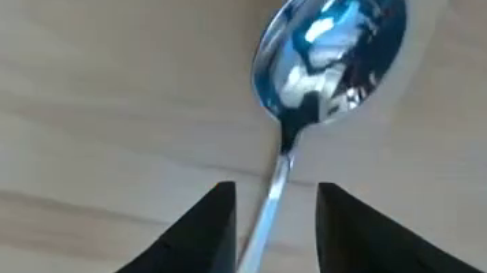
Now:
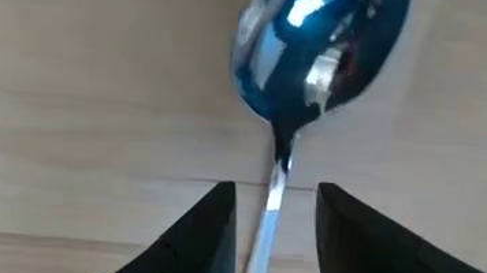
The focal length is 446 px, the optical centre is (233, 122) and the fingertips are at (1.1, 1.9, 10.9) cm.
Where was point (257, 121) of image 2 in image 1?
[268, 119]
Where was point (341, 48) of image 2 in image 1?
[346, 64]
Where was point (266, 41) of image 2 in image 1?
[284, 52]
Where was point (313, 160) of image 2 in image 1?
[314, 157]
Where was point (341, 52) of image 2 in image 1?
[345, 67]
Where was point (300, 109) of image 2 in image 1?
[306, 112]
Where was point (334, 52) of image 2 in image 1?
[340, 66]
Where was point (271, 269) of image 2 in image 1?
[267, 255]
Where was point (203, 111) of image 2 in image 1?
[220, 106]
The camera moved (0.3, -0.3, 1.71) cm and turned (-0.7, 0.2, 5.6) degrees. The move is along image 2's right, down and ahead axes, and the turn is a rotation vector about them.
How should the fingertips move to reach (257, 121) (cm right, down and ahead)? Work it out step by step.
Match in image 1: (268, 119)
Lens distortion: small
With the camera's turn undone = (268, 119) rotated by (0.7, -0.2, -5.6) degrees = (266, 110)
Shift in y = 110 - 121 = -11 px
Pixels from centre = 110 - 122 = -12 px
Depth = (focal length * move down - pixels from centre * move ahead) / shift = (446 * (-0.3) - (-12) * 1.71) / (-11) = (-133.8 - (-20.52)) / (-11) = -113.28 / (-11) = 10.3 cm
Right of the camera = (x - centre x) * depth / focal length = (257 - 233) * 10.3 / 446 = 0.6 cm
Down from the camera = (y - centre y) * depth / focal length = (121 - 122) * 10.3 / 446 = 0.0 cm
Offset = (right, down, depth) - fingertips = (0.6, 0.0, 10.3) - (1.1, 1.9, 10.9) = (-0.5, -1.9, -0.6) cm
Would the fingertips close on that exact spot? no
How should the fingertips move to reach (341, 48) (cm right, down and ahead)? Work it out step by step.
Match in image 1: (346, 64)
Lens distortion: small
With the camera's turn undone = (346, 64) rotated by (0.7, -0.2, -5.6) degrees = (338, 48)
Shift in x = 338 - 341 = -3 px, too small to triangulate
Estimated depth ≈ 9.3 cm
Right of the camera = (x - centre x) * depth / focal length = (341 - 233) * 9.3 / 446 = 2.3 cm
Down from the camera = (y - centre y) * depth / focal length = (48 - 122) * 9.3 / 446 = -1.5 cm
Offset = (right, down, depth) - fingertips = (2.3, -1.5, 9.3) - (1.1, 1.9, 10.9) = (1.2, -3.4, -1.6) cm
Would the fingertips close on that exact spot? no
